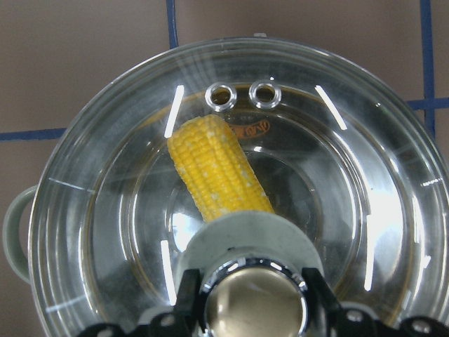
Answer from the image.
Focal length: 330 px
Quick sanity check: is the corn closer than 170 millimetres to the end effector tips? yes
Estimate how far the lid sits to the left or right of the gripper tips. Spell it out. eighty-one millimetres to the right
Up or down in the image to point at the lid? up
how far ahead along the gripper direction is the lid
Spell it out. one hundred five millimetres
